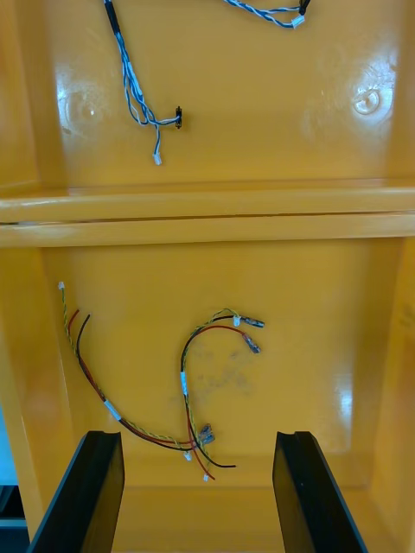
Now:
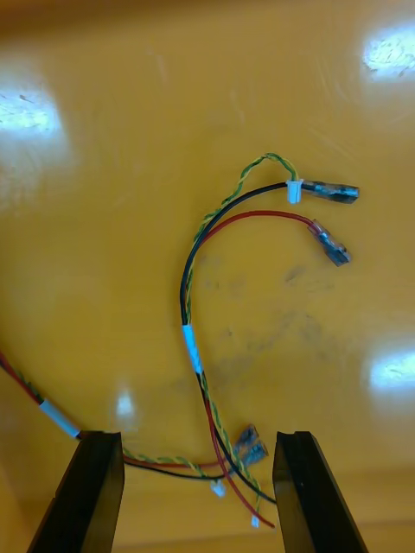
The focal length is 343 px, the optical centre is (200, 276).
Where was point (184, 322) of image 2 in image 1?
[181, 370]
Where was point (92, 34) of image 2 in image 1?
[159, 251]
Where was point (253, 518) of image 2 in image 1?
[205, 476]
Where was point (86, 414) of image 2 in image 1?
[125, 409]
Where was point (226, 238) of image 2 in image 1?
[205, 335]
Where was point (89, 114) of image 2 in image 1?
[152, 280]
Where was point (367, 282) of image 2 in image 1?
[268, 362]
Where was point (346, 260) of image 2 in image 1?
[258, 351]
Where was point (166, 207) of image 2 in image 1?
[180, 320]
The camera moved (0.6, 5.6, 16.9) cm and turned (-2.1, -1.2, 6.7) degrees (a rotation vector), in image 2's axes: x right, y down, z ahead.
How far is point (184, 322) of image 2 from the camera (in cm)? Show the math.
In image 1: (181, 370)
Lens distortion: small
Corrected for the turn = (181, 370) rotated by (2.1, 1.2, -6.7) degrees = (199, 358)
Shift in y = 358 - 322 = 36 px
Pixels from centre = 358 - 276 = 82 px
Depth = (focal length * move down - pixels from centre * move ahead) / shift = (343 * 5.6 - 82 * 16.9) / 36 = (1920.8 - 1385.8) / 36 = 535 / 36 = 14.9 cm
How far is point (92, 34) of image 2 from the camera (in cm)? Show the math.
In image 1: (159, 251)
Lens distortion: too large to triangulate
Depth by eye ≈ 11.6 cm
